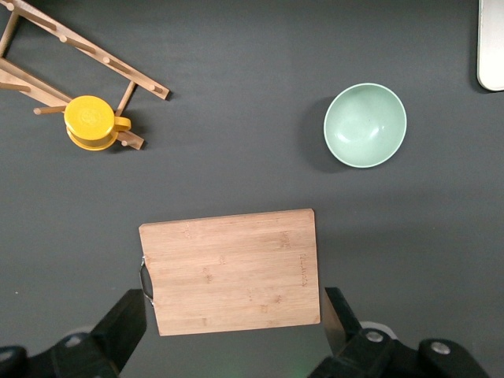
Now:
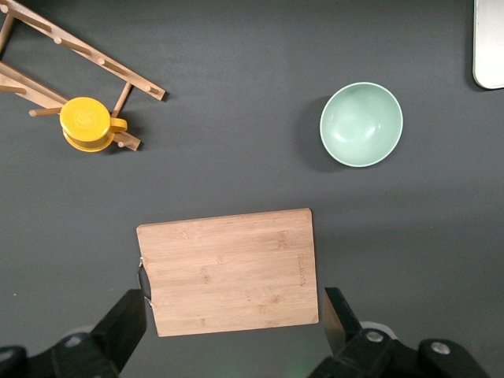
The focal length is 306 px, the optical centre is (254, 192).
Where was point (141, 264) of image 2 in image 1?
[143, 264]
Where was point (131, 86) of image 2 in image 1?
[135, 85]
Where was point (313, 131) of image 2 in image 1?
[316, 132]
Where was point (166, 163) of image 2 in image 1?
[169, 162]
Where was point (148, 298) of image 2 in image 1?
[150, 298]
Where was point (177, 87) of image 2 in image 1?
[181, 86]
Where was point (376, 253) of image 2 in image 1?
[378, 254]
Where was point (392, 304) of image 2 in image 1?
[394, 305]
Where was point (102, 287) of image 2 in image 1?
[104, 285]
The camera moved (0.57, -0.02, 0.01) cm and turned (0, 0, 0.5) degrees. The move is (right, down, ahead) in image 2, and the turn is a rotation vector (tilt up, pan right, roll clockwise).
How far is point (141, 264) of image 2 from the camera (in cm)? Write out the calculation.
Match in image 1: (143, 264)
Lens distortion: small
With the camera's turn undone = (143, 264) rotated by (0, 0, -0.5) degrees = (144, 265)
Disparity in x = 144 - 141 = 3 px, too small to triangulate
Depth by eye: about 60.1 cm
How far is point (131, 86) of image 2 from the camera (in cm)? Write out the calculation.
Match in image 1: (135, 85)
Lens distortion: small
With the camera's turn undone = (135, 85) rotated by (0, 0, -0.5) degrees = (134, 86)
Disparity in x = 134 - 131 = 3 px, too small to triangulate
Depth by eye: about 53.4 cm
